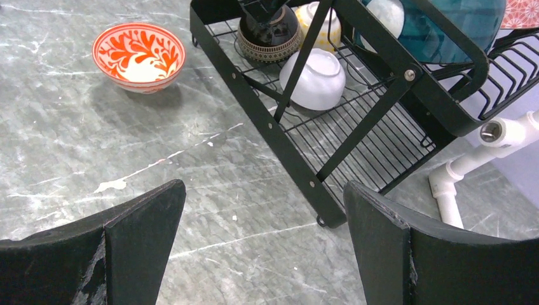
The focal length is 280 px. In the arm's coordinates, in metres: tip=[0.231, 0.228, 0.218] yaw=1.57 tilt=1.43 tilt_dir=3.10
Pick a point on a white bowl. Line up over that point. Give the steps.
White bowl: at (319, 89)
Where the gripper would land: (225, 259)
Gap right in the picture ≈ 0.113 m
Gap up in the picture ≈ 0.237 m
Picture right, in the arm's axes = (cos(yaw), sin(yaw)) = (cos(1.57), sin(1.57)) = (0.001, 1.000)
Picture up, in the arm's axes = (-sin(yaw), cos(yaw)) = (-1.000, 0.001)
Move = gap right × picture right + gap up × picture up = 0.113 × (0.001, 1.000) + 0.237 × (-1.000, 0.001) = (-0.237, 0.113) m
New position = tip + move = (0.231, 0.228) + (-0.237, 0.113) = (-0.006, 0.341) m
Distance to move = √((-0.237)² + 0.113²) = 0.263 m
Lined up already (within 0.02 m)? 0.263 ≥ 0.02, so no
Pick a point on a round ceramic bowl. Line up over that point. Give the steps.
Round ceramic bowl: at (137, 51)
Where the gripper would land: (225, 259)
Gap right in the picture ≈ -0.161 m
Gap up in the picture ≈ 0.282 m
Picture right, in the arm's axes = (cos(yaw), sin(yaw)) = (cos(1.57), sin(1.57)) = (0.001, 1.000)
Picture up, in the arm's axes = (-sin(yaw), cos(yaw)) = (-1.000, 0.001)
Move = gap right × picture right + gap up × picture up = -0.161 × (0.001, 1.000) + 0.282 × (-1.000, 0.001) = (-0.282, -0.161) m
New position = tip + move = (0.231, 0.228) + (-0.282, -0.161) = (-0.051, 0.067) m
Distance to move = √((-0.282)² + (-0.161)²) = 0.325 m
Lined up already (within 0.02 m)? 0.325 ≥ 0.02, so no
